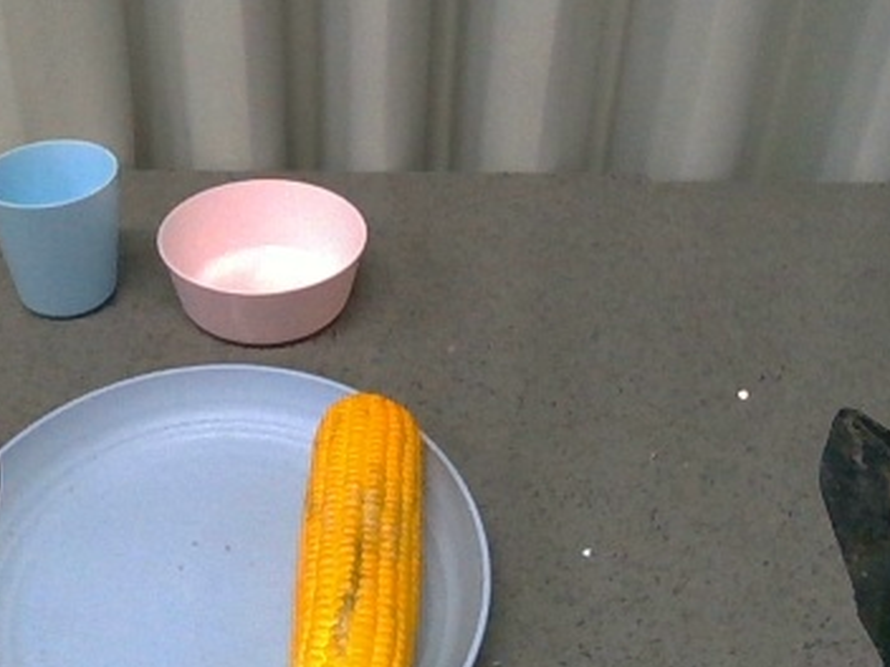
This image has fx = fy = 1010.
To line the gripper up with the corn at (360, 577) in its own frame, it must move 23.3 cm down.
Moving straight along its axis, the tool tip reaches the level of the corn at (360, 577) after 17.7 cm.
